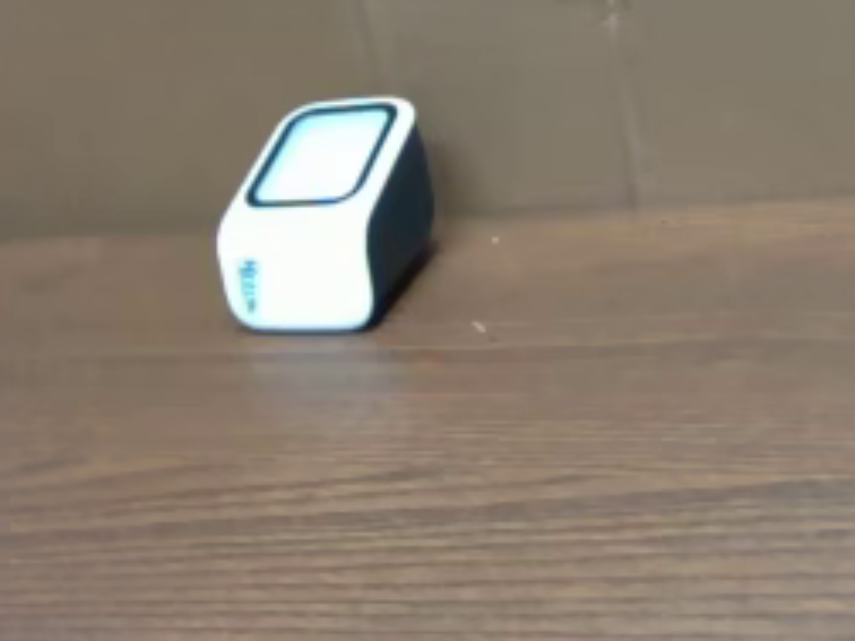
[INFO] the small white box-shaped scanner at (324, 239) est. width: 11.3 centimeters
[INFO] depth of the small white box-shaped scanner at (324, 239): 56.2 centimeters
